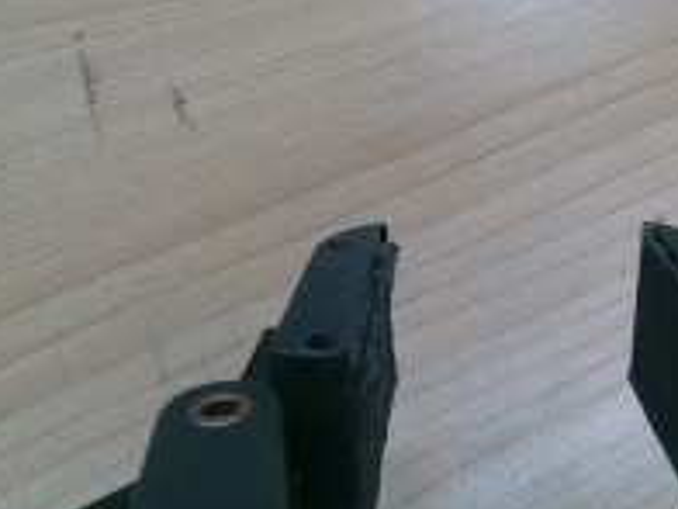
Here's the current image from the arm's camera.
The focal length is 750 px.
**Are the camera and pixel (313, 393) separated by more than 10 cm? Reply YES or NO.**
NO.

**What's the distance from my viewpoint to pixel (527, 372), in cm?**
15.1 cm.

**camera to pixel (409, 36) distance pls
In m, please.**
0.204 m.

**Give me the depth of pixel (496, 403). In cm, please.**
14.8 cm.

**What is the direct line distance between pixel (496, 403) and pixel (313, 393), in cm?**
8.1 cm.

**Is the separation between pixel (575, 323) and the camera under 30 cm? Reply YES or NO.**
YES.

